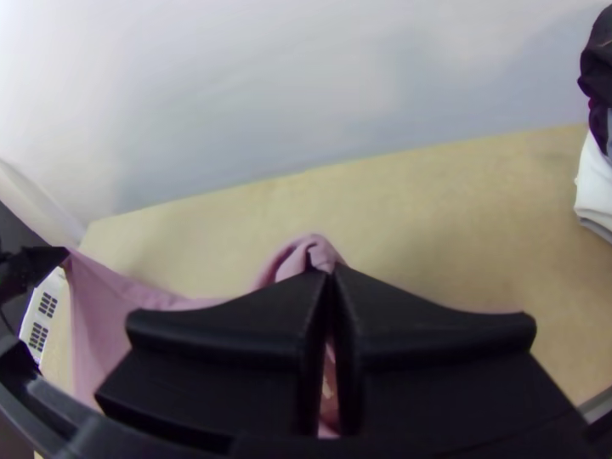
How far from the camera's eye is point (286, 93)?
12.89 inches

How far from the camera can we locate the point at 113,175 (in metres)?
0.538

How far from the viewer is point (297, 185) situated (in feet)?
1.014

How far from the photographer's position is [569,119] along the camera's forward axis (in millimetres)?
248

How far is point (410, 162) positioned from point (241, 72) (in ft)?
0.738

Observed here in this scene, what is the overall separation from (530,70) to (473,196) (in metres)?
0.196

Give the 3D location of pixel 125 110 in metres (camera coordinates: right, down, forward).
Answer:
(-0.300, -0.180, 0.379)

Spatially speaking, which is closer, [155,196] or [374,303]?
[374,303]

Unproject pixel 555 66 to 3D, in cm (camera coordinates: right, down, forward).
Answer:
(28.8, -18.1, 20.3)

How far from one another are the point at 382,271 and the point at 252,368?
18.4 cm

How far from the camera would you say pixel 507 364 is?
3.6 centimetres

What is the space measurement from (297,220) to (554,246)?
0.741 feet

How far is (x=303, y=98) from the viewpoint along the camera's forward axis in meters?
0.330

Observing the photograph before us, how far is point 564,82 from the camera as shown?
21.3 centimetres

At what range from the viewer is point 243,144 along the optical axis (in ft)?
1.348

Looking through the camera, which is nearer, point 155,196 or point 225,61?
point 225,61

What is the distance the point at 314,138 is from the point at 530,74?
29.7cm

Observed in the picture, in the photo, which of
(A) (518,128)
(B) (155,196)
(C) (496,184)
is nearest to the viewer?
(C) (496,184)

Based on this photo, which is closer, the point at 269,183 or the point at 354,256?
the point at 354,256

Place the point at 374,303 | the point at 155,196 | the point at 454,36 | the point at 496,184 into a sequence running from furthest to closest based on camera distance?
the point at 155,196 → the point at 454,36 → the point at 496,184 → the point at 374,303

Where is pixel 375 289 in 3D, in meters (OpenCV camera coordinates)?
(0.017, 0.015, 0.071)

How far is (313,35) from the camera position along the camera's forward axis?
0.258 m

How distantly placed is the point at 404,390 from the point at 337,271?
57 mm
